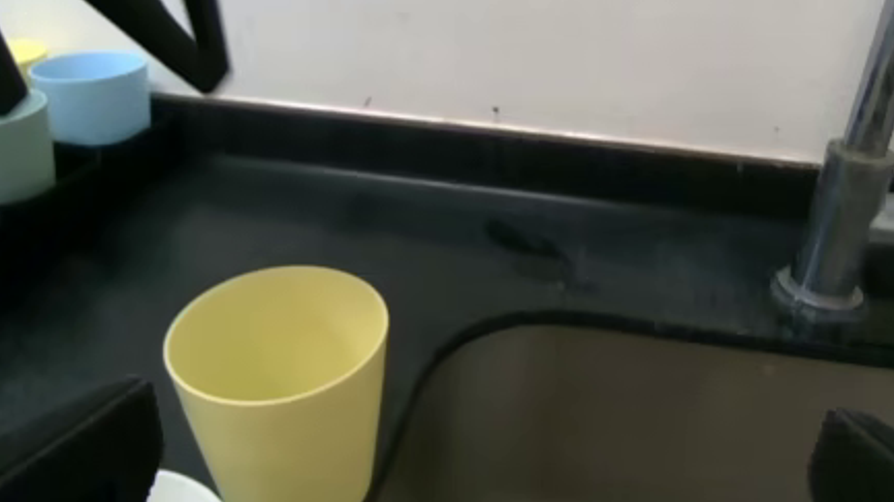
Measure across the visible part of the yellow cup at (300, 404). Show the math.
Physical span ≈ 6.6 cm
Endpoints: (182, 404), (378, 404)
Span in the image = 378 − 182 = 196 px
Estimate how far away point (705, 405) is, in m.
0.38
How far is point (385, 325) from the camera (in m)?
0.25
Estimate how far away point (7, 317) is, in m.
0.36
